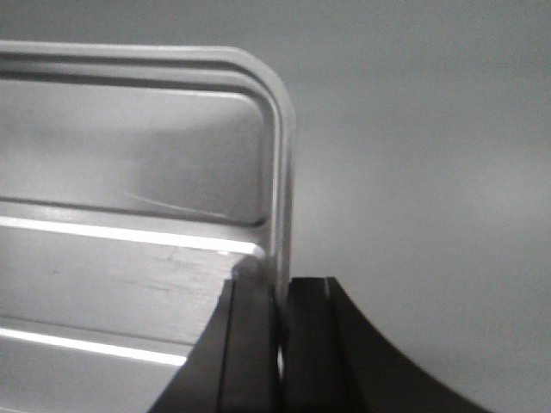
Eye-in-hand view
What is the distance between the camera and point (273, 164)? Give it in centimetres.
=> 12.7
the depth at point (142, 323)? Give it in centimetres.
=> 15.7
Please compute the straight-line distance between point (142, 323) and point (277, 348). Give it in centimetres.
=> 8.4
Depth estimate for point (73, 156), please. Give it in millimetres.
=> 145
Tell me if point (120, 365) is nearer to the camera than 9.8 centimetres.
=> no
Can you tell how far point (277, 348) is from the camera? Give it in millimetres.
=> 91
